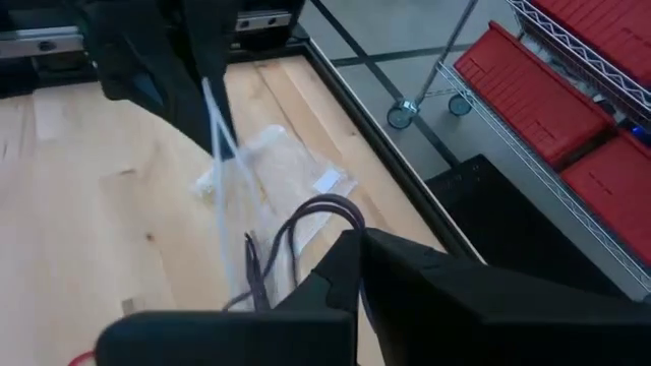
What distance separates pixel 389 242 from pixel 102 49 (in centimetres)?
15.8

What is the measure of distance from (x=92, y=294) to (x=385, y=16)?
2497 millimetres

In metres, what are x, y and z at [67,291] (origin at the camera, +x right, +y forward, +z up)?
(-0.245, 0.308, -0.100)

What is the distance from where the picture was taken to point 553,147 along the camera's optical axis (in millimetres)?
1084

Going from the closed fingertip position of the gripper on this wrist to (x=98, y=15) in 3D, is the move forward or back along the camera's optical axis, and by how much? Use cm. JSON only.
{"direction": "forward", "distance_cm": 2.9}

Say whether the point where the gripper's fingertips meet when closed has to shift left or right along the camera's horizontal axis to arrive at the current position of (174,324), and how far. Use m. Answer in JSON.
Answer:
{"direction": "left", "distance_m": 0.027}

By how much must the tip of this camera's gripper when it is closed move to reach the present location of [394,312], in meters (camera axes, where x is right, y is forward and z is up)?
(0.001, -0.050, -0.004)

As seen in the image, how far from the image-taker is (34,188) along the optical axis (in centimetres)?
35.7

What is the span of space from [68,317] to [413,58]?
7.088ft

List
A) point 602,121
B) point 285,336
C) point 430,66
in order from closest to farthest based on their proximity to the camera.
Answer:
point 285,336, point 602,121, point 430,66

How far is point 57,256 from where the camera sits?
0.323 m

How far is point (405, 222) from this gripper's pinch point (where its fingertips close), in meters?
0.344

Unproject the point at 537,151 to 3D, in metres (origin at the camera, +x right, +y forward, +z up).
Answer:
(0.721, 1.119, 0.113)

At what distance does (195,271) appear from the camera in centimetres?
34.3

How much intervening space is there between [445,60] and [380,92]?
48.9cm

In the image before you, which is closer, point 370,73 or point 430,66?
point 370,73

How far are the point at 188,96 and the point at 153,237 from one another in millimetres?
250

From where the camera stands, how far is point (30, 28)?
14.5 centimetres

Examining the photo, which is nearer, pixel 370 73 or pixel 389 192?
pixel 389 192

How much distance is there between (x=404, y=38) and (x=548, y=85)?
1316 millimetres

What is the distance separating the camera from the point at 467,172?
738mm

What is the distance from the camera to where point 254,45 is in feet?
0.760

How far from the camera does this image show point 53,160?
38.1 centimetres

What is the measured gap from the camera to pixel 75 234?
0.339 metres

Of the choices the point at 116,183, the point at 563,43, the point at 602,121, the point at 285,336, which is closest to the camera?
the point at 285,336

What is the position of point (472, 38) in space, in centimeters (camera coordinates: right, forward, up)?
(103.3, 232.2, 104.5)

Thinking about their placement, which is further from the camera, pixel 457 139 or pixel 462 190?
pixel 457 139
